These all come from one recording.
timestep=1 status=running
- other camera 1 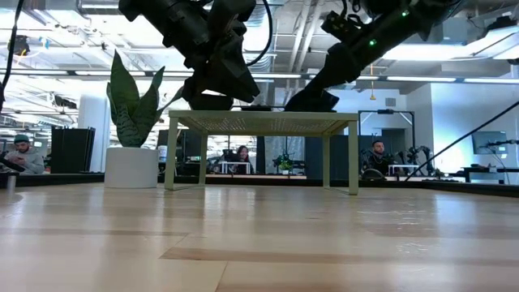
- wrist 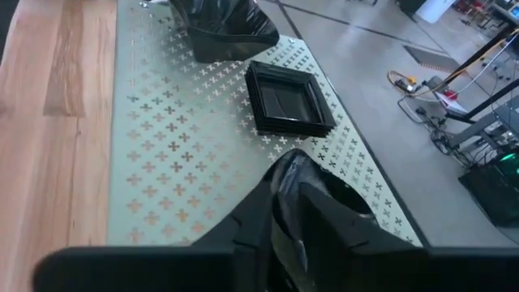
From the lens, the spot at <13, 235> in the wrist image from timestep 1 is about 21.9 centimetres away.
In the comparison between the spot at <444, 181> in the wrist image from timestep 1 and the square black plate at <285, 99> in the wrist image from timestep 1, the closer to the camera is the square black plate at <285, 99> in the wrist image from timestep 1.
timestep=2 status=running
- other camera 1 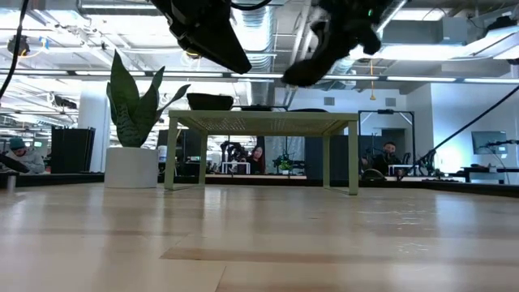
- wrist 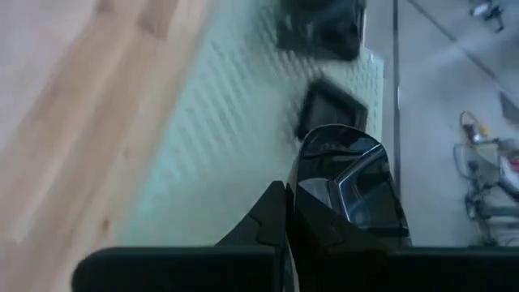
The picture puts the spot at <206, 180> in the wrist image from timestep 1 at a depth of 16.7 centimetres.
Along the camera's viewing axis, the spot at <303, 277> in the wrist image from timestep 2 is 7.8 centimetres out.
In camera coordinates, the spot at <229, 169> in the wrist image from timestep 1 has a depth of 17.9 centimetres.
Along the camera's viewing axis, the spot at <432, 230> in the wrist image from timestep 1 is 178.7 centimetres out.
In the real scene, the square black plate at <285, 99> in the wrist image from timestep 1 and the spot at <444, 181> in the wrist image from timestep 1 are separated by 256.8 centimetres, point to point.
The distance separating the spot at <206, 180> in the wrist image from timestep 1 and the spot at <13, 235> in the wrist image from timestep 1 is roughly 18.8 centimetres.
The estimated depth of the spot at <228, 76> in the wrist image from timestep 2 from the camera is 21.6 centimetres.
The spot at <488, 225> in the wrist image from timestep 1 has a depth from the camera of 207.9 centimetres.
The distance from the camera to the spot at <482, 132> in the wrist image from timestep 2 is 296.6 centimetres.
